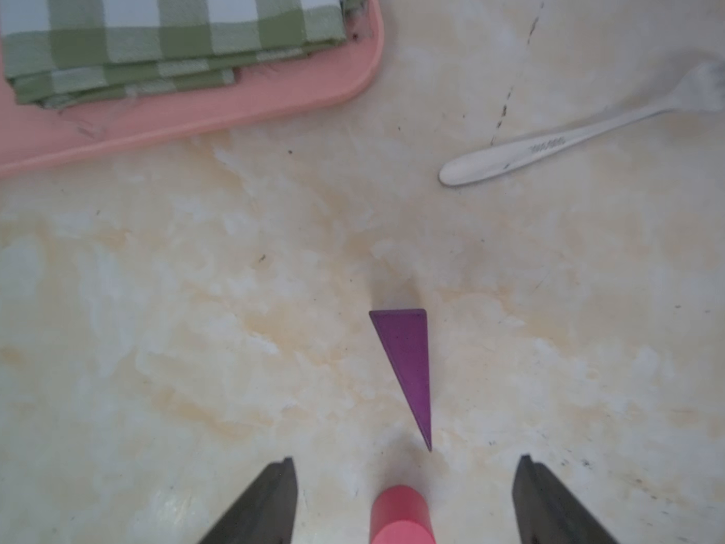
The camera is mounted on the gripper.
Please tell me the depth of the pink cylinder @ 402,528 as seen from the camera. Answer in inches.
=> That's 6 inches.
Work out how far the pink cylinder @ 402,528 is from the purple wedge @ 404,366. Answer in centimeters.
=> I get 6 centimeters.
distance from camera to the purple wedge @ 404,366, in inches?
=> I'd estimate 6 inches.
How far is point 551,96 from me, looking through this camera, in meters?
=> Looks like 0.19 meters.
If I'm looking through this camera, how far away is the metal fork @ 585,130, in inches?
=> 7 inches, roughly.
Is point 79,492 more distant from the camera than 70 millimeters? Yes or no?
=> Yes.
